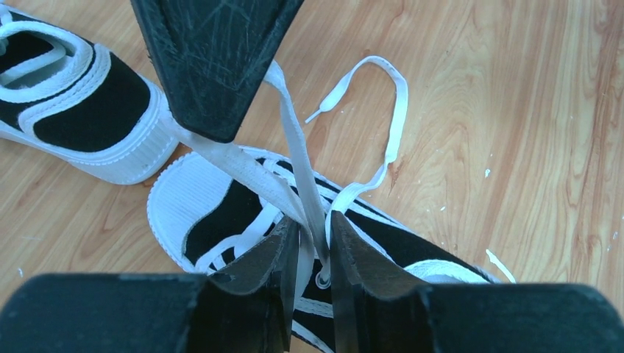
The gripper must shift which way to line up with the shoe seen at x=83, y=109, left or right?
Aligning the TCP with the shoe seen at x=83, y=109 requires a shift to the left.

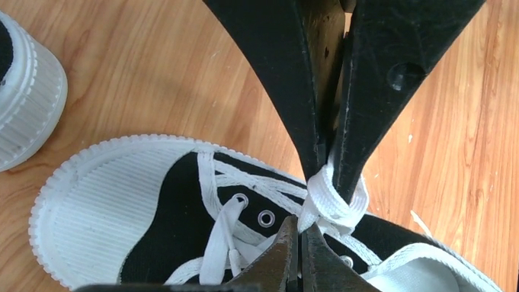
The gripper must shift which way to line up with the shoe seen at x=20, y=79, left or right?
Aligning the TCP with the shoe seen at x=20, y=79 requires a shift to the left.

